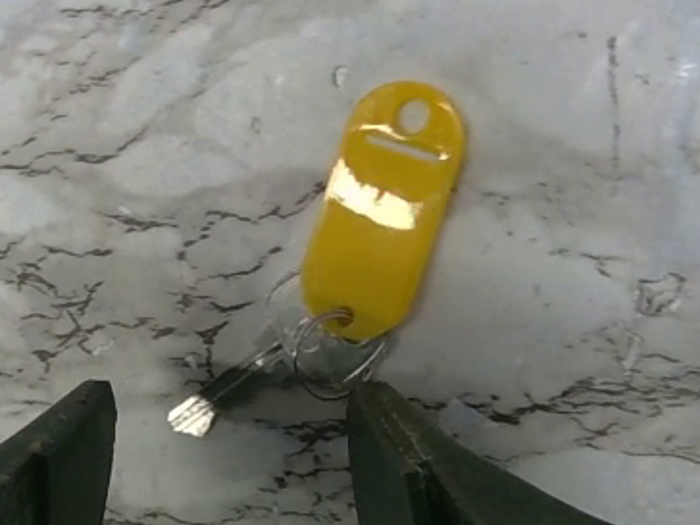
Judging by the image, how wide do you think the yellow key is? A rough figure will do. approx. 2 centimeters
How far away from the viewer does the yellow key sit? A rough figure will do. approx. 14 centimeters
longest dimension the yellow key
A rough figure will do. approx. 5 centimeters
